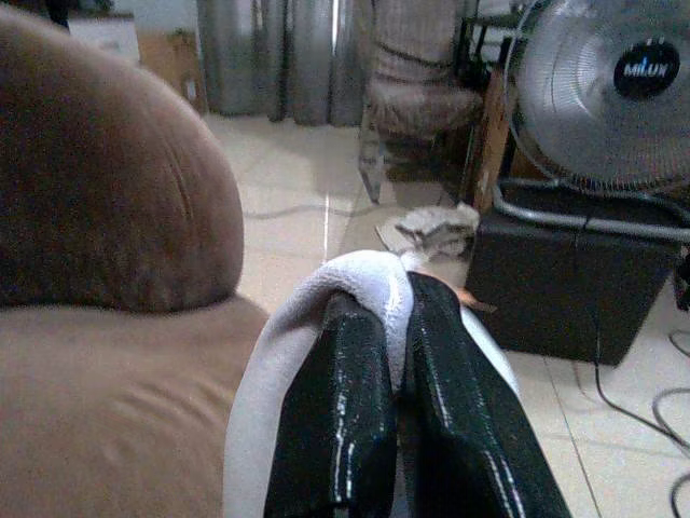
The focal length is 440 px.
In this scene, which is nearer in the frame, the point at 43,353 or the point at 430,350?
the point at 430,350

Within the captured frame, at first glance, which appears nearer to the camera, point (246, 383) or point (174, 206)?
point (246, 383)

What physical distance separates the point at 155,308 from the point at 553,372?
33.19 inches

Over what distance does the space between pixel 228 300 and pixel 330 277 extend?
489 mm

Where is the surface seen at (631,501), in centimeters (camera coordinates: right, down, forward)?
(48.0, 40.7, 73.6)

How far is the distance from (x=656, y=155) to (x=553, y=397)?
0.51 metres

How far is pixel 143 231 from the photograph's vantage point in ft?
1.52

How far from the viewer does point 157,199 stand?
1.494 ft

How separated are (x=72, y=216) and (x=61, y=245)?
38mm

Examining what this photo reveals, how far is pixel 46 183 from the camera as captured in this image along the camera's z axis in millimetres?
454

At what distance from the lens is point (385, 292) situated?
0.262 ft

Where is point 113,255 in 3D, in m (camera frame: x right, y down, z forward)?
(-0.250, -0.003, 0.476)

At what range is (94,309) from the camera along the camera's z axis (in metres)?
0.52

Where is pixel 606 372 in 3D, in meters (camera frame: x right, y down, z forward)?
(0.583, 0.255, 0.977)

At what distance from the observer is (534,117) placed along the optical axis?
878 mm

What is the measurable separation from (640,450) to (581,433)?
103 mm

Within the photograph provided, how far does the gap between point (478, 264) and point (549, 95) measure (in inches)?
14.02

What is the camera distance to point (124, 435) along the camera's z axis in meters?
0.34

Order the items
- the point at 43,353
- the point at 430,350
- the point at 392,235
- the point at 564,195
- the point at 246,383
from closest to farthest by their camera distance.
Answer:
the point at 430,350 → the point at 246,383 → the point at 43,353 → the point at 564,195 → the point at 392,235

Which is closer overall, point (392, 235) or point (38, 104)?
point (38, 104)

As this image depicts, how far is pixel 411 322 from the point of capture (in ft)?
0.25

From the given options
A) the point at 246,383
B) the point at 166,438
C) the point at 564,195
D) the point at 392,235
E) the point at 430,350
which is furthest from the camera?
the point at 392,235

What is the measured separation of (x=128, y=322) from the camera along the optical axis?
1.619 feet
